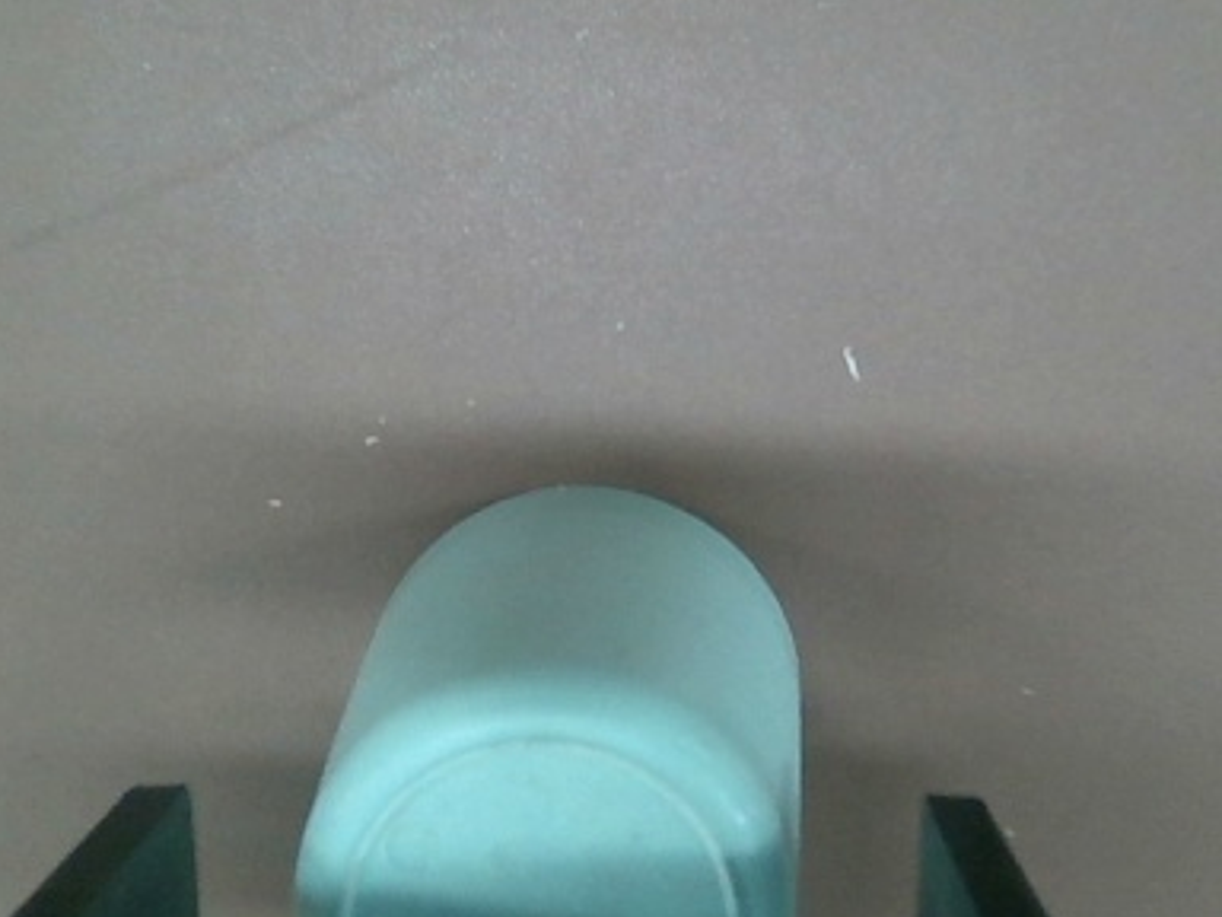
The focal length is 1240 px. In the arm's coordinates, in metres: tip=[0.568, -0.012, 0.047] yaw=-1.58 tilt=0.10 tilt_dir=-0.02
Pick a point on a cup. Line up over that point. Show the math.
Cup: at (548, 864)
Spot straight below the gripper: (569, 826)
Offset right in the image ≈ 0.000 m
Offset up in the image ≈ 0.010 m (measured in the arm's xy plane; from this camera angle, the point appears below the landing spot)
Image right, in the arm's axes = (cos(yaw), sin(yaw)) = (cos(-1.58), sin(-1.58)) = (-0.009, -1.000)
Image up, in the arm's axes = (-sin(yaw), cos(yaw)) = (1.000, -0.009)
Move = offset right * image right + offset up * image up = 0.000 * (-0.009, -1.000) + 0.010 * (1.000, -0.009) = (0.010, 0.000) m
Target = tip + move = (0.568, -0.012) + (0.010, 0.000) = (0.578, -0.012) m
Distance to move = sqrt(0.010^2 + 0.000^2) = 0.010 m
Lined up before moving (within 0.02 m)? 0.010 < 0.02, so yes
